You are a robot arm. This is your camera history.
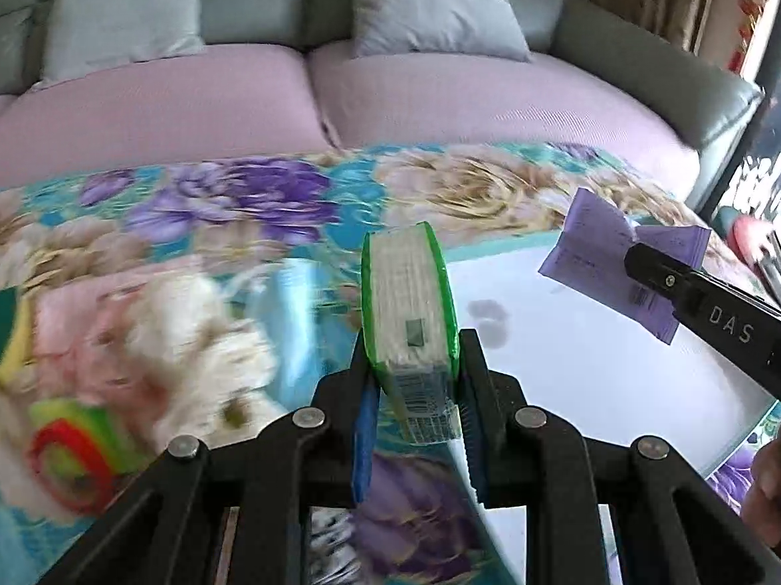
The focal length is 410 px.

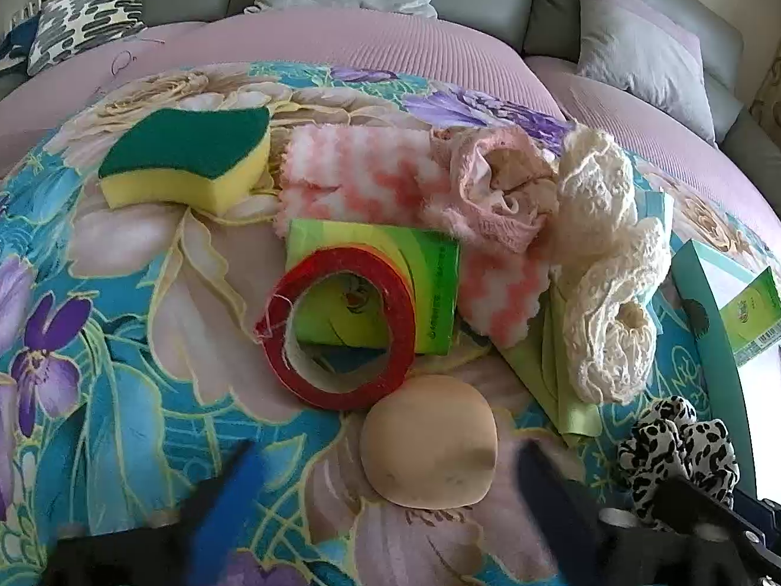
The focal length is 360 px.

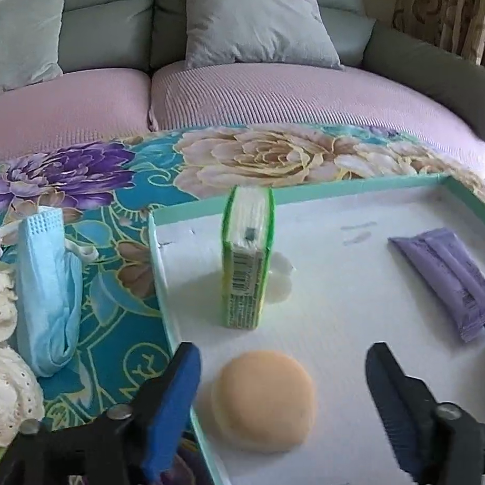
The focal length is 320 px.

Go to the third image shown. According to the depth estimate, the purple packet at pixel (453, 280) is 0.21 m from the camera.
